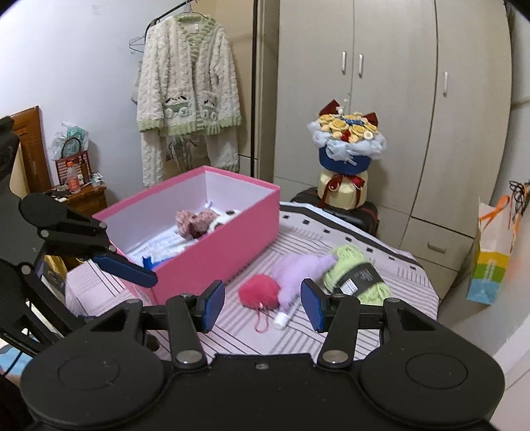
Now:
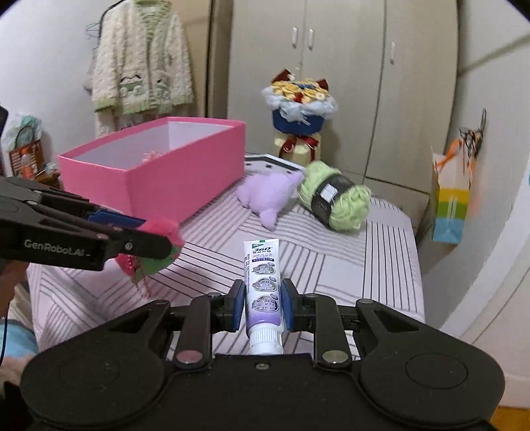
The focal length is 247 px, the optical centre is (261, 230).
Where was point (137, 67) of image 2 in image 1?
[182, 88]
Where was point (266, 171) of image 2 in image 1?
[302, 230]
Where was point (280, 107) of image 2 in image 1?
[326, 145]
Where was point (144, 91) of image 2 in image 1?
[190, 112]
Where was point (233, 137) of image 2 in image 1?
[267, 206]
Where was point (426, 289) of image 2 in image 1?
hidden
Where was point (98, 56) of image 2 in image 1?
[141, 76]
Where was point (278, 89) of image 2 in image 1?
[325, 124]
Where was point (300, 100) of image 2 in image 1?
[347, 139]
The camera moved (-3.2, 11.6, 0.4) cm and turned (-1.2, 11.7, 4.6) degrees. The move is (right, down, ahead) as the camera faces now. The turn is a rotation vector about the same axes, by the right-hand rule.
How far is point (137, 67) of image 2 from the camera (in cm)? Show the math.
Same point in image 1: (182, 88)
Lens distortion: too large to triangulate
Depth by eye ≈ 85.8 cm
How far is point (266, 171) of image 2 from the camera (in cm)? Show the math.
Same point in image 1: (302, 230)
Lens distortion: small
With the camera's turn undone = (302, 230) rotated by (1.2, -11.7, -4.6) degrees = (251, 224)
Parallax in y = 224 - 171 = 53 px
Pixels from centre = 224 - 230 = -6 px
Depth = (focal length × move down - pixels from centre × move ahead) / parallax = (247 × 11.6 - (-6) × 0.4) / 53 = (2865.2 - (-2.4)) / 53 = 2867.6 / 53 = 54.1 cm
